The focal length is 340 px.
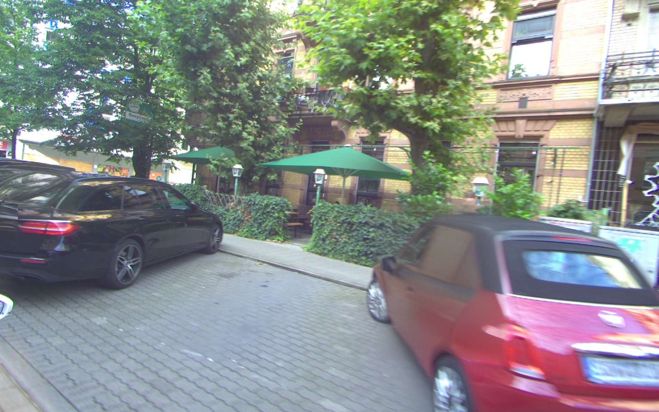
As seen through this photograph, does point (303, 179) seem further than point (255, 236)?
Yes

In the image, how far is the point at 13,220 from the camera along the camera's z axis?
3684 millimetres

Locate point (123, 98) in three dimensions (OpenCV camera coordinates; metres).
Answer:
(-7.09, -3.84, 11.56)

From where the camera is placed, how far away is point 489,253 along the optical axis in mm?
2366

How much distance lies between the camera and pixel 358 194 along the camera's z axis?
12.9 metres

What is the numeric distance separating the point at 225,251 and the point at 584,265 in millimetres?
6715

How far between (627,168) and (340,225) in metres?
7.22

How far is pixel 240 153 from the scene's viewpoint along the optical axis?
1152cm

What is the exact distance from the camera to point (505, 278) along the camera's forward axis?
85.5 inches

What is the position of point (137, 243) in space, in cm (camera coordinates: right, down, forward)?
(-275, 39, 481)

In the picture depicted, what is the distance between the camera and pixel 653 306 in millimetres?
2090

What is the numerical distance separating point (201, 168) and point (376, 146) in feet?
34.4

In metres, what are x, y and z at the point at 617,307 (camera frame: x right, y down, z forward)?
(1.71, 0.53, 2.02)

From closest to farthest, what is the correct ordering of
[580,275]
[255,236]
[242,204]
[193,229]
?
[580,275]
[193,229]
[255,236]
[242,204]

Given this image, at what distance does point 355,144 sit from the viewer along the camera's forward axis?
12815 mm

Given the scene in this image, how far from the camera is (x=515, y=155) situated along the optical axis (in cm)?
1115

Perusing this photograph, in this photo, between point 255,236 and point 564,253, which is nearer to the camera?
point 564,253

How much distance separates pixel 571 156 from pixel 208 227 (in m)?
9.52

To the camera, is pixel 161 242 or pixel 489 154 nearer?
pixel 161 242

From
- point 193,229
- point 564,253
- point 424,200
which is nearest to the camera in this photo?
point 564,253

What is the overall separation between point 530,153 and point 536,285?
355 inches

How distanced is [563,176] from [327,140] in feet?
26.7

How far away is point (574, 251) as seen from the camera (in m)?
2.24
